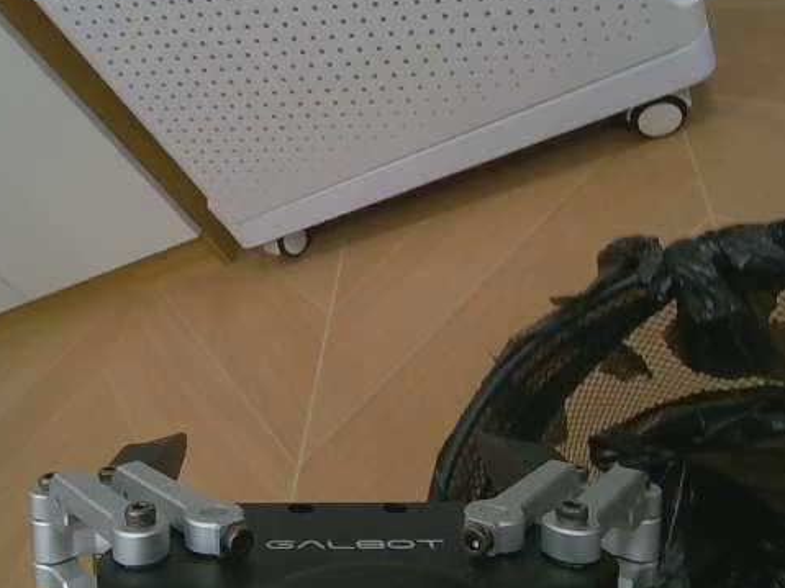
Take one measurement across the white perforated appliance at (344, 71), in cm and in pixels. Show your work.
Real size: about 61.2 cm
Edges: (99, 71), (710, 71)
Size in the image = 710 - 99 = 611 px
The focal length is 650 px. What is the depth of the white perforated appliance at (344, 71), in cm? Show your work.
Depth = focal length * real size / size in the image = 650 * 61.2 / 611 = 65.1 cm
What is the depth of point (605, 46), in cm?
59.4
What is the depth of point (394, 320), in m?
0.713
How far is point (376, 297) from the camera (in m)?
0.752
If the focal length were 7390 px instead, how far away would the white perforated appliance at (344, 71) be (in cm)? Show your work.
Depth = focal length * real size / size in the image = 7390 * 61.2 / 611 = 740.2 cm
